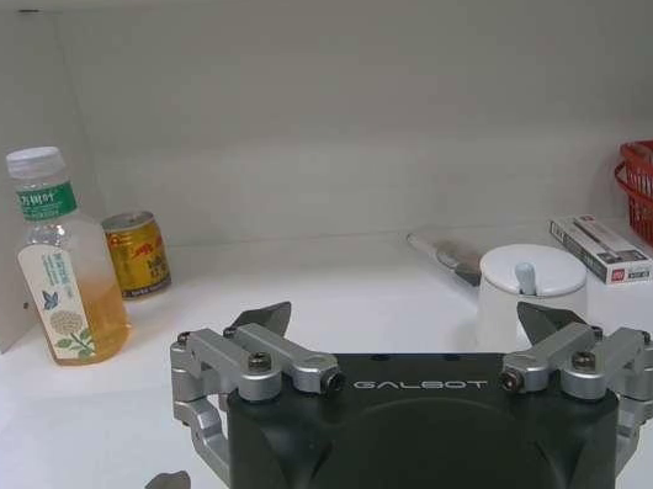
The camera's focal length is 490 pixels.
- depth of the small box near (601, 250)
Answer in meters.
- 0.571 meters.
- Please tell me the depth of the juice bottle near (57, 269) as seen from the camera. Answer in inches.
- 16.7 inches.
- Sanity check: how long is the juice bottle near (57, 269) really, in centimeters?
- 20.6 centimeters.
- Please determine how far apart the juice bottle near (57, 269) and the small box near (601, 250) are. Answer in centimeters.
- 56.6 centimeters.
